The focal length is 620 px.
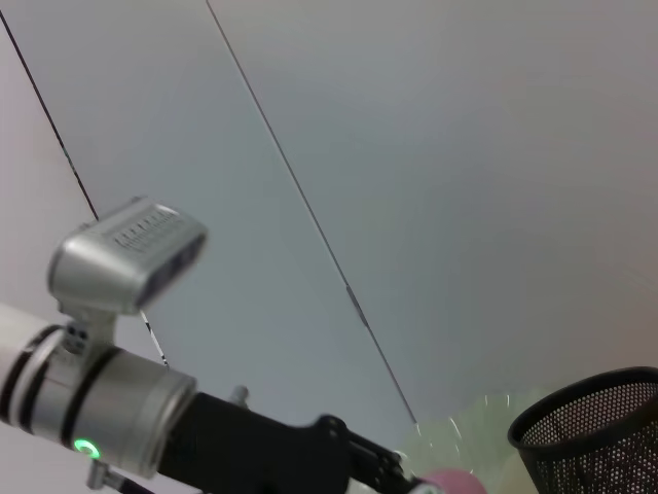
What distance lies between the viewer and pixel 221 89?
70.1 cm

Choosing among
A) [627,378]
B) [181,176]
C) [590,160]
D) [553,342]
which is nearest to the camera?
[627,378]

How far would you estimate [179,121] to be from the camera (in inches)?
30.06

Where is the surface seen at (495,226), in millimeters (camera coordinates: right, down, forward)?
(137, -18, 535)

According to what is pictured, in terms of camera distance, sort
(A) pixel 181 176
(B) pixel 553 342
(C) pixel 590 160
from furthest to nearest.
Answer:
(A) pixel 181 176 → (B) pixel 553 342 → (C) pixel 590 160

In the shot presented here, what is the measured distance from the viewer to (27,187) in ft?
2.930

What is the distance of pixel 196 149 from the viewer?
2.481 feet

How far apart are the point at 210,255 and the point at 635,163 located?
51.4cm

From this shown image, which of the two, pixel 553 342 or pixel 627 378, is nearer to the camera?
pixel 627 378

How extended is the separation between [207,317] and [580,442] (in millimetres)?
625

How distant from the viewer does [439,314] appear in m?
0.596

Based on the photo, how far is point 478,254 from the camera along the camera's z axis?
1.811ft

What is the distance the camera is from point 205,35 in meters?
0.695

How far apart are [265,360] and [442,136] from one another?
0.384 meters

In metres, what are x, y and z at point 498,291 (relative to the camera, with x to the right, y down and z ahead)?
(0.143, 0.038, 0.550)

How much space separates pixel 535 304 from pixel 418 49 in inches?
9.39

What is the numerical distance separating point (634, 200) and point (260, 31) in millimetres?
395

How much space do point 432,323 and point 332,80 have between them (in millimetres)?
254

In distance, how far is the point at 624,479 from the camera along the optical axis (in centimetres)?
27.8

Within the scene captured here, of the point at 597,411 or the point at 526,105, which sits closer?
the point at 597,411

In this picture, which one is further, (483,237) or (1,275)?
(1,275)

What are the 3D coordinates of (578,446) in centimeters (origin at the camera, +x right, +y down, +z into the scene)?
(10.8, 8.8, 28.1)

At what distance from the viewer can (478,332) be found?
0.574m
